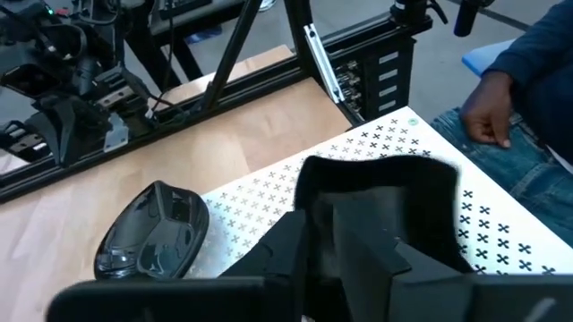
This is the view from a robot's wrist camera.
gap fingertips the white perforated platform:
152 millimeters
